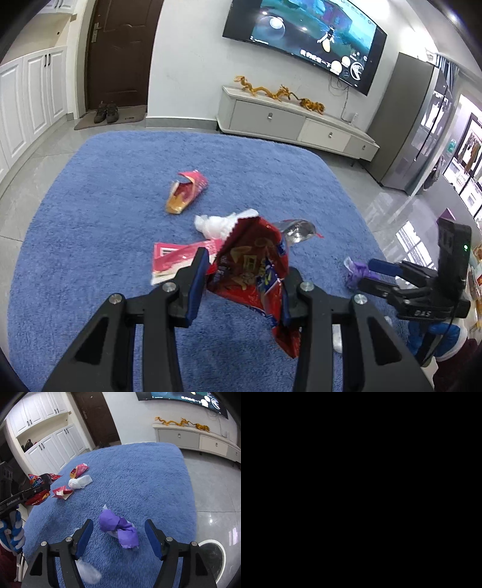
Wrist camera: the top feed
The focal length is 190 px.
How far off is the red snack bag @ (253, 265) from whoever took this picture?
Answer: Maybe 10.4 centimeters.
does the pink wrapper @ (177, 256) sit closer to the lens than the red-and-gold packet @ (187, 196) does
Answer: yes
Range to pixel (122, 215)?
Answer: Looks like 20.7 centimeters.
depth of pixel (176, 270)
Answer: About 15.2 centimeters from the camera.
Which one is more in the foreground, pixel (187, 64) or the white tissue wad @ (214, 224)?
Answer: Should be the white tissue wad @ (214, 224).
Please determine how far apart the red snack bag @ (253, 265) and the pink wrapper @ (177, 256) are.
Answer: Roughly 8.4 centimeters.
